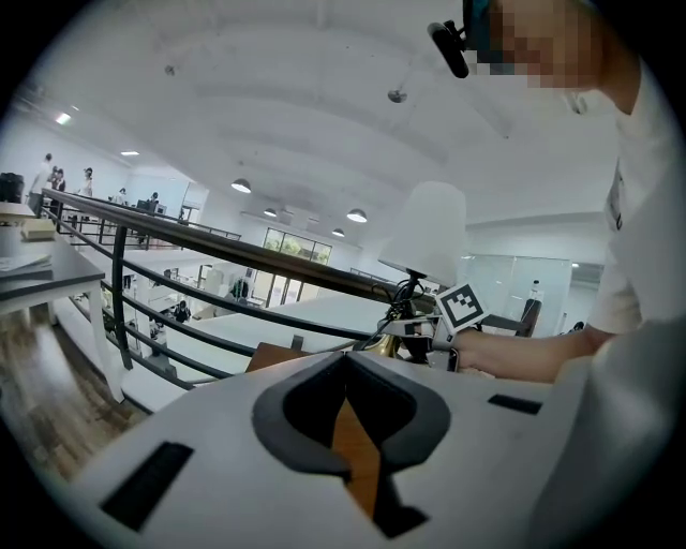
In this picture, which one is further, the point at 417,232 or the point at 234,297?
the point at 234,297

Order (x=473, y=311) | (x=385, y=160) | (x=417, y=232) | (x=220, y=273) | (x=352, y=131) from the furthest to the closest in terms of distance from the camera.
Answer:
(x=220, y=273), (x=385, y=160), (x=352, y=131), (x=417, y=232), (x=473, y=311)

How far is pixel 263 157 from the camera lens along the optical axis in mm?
3661

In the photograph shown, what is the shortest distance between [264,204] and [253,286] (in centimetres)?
387.9

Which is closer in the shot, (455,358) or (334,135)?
(455,358)

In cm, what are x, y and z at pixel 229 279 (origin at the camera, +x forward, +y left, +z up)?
(650.9, 513.7, -23.2)

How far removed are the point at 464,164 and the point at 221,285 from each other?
29.076 ft

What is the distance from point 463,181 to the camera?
2.117 metres

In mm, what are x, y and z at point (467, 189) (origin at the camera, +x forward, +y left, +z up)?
(2030, -1997, 1361)

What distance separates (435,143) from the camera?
2187mm

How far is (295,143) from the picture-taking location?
310.4 centimetres

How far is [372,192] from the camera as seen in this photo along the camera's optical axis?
448.4cm

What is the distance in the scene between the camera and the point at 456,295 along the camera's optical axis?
0.219 m

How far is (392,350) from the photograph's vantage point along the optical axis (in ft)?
1.010

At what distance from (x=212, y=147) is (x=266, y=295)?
637.3 cm

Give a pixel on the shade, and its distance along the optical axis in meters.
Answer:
(428, 230), 0.256 meters

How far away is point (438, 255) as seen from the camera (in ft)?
0.821

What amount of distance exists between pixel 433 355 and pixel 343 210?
6.359 meters
